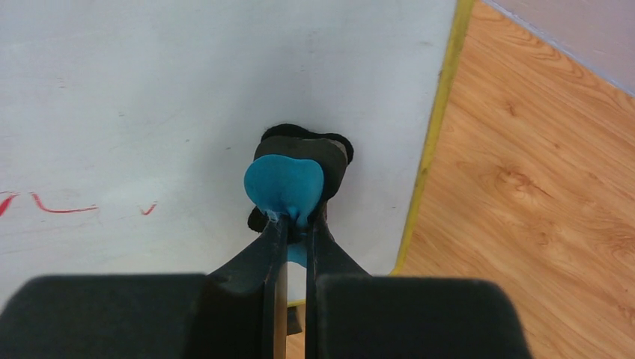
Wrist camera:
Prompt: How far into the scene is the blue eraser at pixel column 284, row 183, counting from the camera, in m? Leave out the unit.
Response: 0.116

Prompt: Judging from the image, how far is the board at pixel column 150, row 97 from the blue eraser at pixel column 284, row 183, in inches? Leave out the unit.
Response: 2.2

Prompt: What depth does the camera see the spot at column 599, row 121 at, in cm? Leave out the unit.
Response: 30.9

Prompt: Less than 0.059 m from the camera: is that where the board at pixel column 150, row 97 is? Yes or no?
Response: no

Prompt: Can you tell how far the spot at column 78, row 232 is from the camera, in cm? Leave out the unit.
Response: 14.5

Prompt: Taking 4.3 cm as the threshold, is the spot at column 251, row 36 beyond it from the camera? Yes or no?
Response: yes

